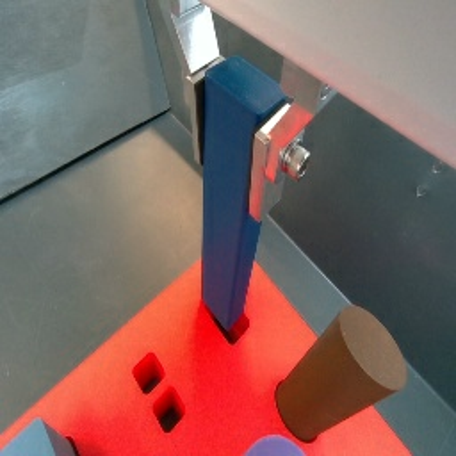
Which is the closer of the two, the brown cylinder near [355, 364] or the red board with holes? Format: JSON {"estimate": "brown cylinder"}
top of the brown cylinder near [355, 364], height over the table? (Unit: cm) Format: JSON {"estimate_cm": 15.0}
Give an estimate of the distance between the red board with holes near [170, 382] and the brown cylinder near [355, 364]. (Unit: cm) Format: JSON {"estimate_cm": 13.1}
